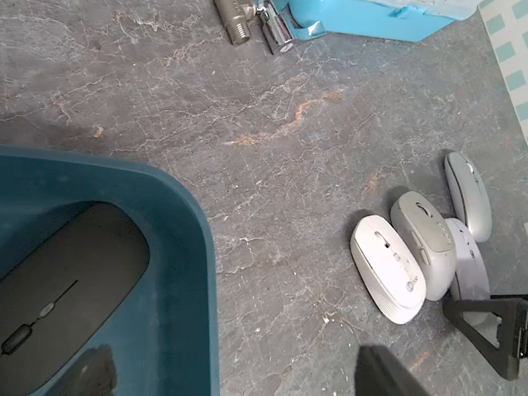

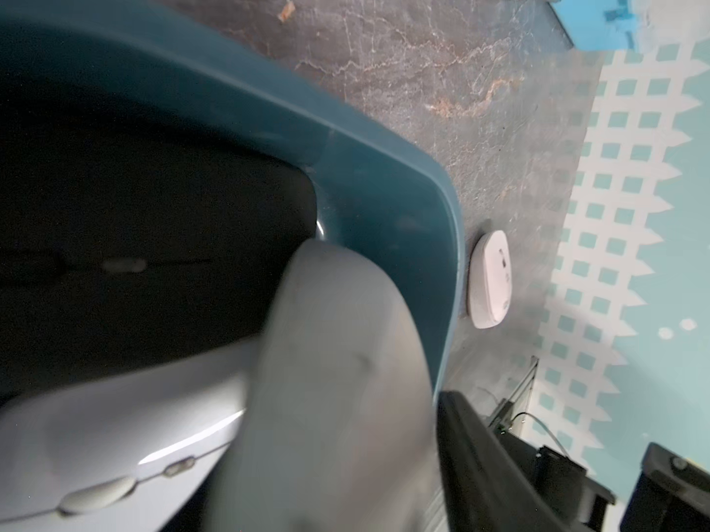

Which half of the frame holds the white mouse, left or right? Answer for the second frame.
right
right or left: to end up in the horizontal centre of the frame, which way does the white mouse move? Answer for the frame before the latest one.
left
